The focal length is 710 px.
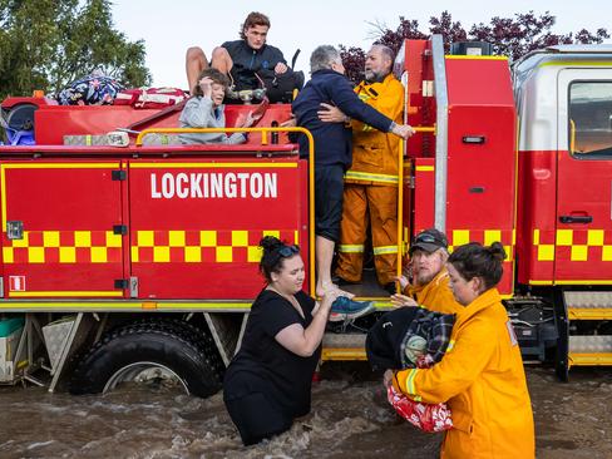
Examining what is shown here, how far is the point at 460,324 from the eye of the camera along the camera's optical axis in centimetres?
311

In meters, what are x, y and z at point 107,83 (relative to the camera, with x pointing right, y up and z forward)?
(-1.63, 1.20, 5.94)

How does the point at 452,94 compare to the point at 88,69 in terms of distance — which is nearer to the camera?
the point at 452,94

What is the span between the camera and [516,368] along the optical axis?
3.14 m

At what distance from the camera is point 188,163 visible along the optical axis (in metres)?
4.83

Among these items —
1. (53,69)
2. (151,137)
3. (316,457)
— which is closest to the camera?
(316,457)

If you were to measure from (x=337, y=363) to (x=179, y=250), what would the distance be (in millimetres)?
1803

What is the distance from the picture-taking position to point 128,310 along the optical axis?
4920 mm

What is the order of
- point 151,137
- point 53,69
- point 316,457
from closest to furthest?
1. point 316,457
2. point 151,137
3. point 53,69

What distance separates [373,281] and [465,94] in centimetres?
164

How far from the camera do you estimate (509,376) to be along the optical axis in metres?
3.11

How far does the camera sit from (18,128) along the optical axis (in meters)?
5.98

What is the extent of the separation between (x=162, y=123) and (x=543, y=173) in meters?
2.93

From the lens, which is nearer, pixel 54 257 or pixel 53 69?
pixel 54 257

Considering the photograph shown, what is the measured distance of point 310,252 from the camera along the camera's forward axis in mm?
4887

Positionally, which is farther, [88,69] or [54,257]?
[88,69]

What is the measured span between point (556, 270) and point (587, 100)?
4.03 ft

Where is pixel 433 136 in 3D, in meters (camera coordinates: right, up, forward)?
(0.92, 0.67, 5.10)

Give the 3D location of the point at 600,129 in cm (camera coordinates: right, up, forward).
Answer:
(209, 71, 498)

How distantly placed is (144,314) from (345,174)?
1780 mm

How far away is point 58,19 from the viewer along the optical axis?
19.8 m

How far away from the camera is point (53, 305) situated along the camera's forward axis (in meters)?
4.94

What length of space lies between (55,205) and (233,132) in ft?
4.33
